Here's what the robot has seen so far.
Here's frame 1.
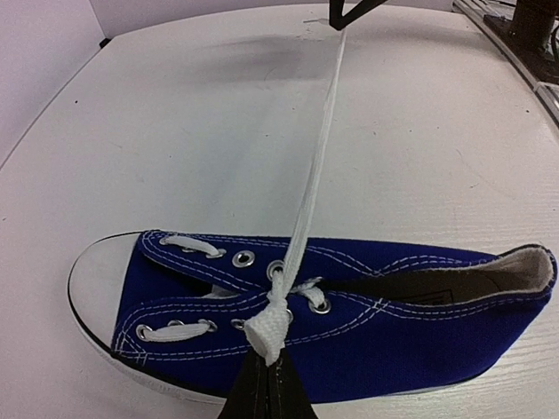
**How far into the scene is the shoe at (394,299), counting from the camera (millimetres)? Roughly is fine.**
119

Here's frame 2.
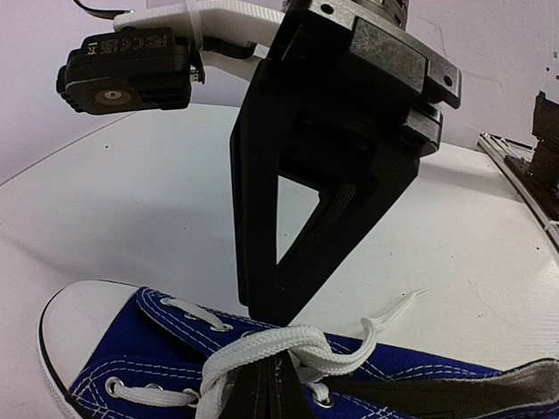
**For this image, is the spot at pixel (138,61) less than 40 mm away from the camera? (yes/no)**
No

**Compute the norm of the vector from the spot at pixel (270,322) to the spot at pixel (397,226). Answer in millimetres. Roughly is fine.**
201

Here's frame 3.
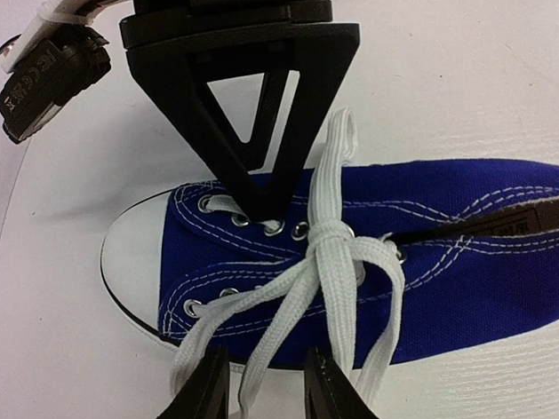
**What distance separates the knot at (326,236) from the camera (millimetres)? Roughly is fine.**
88

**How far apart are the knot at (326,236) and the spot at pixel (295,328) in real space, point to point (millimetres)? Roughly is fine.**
45

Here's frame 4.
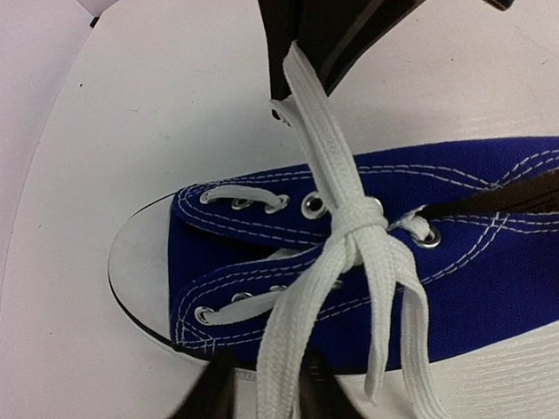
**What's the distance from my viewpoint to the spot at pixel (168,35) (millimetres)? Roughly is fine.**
278

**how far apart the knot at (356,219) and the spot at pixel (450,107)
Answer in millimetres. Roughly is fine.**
114

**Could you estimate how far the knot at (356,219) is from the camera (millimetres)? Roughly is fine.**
73

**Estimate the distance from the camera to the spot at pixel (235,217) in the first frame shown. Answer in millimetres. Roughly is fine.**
207

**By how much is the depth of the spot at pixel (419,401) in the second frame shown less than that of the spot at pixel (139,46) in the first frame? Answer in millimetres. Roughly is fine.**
345

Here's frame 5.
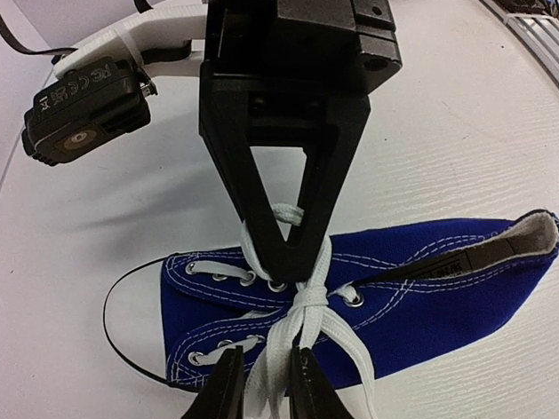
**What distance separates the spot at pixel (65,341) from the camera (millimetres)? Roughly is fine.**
195

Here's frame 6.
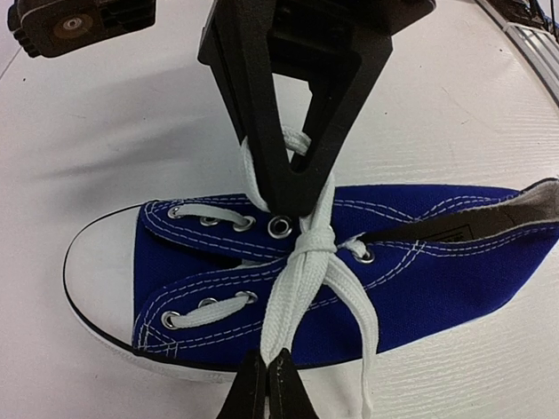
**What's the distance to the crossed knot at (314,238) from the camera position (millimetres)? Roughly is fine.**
103

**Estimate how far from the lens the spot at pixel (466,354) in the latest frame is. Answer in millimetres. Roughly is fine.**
134

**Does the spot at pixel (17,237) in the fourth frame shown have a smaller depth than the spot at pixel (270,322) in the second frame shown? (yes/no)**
No

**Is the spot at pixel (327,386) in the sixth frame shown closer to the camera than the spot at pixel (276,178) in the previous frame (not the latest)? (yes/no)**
Yes

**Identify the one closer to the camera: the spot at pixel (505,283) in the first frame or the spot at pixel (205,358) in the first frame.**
spot at pixel (505,283) in the first frame

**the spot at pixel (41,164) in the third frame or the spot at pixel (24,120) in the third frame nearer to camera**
spot at pixel (24,120) in the third frame

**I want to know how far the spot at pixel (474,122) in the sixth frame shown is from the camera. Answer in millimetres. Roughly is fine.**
199

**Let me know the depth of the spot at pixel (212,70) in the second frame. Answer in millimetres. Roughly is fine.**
582

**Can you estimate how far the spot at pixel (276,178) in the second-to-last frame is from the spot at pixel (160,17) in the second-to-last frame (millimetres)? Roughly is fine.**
140

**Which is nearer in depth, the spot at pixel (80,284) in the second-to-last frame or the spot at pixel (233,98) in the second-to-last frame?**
spot at pixel (233,98) in the second-to-last frame

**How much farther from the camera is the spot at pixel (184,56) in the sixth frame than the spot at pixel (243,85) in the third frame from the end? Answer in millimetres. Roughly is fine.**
47

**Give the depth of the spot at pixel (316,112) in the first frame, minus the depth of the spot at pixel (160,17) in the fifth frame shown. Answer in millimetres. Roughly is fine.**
167

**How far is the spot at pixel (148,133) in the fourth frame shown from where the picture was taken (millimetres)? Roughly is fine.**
224

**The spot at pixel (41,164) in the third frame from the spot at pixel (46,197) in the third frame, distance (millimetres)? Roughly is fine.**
67

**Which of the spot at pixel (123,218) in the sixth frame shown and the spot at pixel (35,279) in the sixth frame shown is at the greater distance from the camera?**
spot at pixel (35,279) in the sixth frame shown

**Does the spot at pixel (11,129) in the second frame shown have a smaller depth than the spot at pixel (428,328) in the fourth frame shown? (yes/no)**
No

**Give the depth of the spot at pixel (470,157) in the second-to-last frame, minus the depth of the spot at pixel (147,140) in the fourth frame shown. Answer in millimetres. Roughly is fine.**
-30

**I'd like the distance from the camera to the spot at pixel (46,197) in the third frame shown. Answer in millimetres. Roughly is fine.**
259

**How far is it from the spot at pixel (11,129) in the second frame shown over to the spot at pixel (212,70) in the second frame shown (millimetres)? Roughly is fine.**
410

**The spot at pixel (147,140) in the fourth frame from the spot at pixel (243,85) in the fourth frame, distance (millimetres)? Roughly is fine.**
89

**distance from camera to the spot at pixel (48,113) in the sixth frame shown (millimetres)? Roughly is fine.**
235

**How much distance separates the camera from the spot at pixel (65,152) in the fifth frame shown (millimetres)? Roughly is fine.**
101

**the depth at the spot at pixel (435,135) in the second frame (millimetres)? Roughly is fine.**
94

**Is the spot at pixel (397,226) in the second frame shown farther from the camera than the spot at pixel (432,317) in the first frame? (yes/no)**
Yes

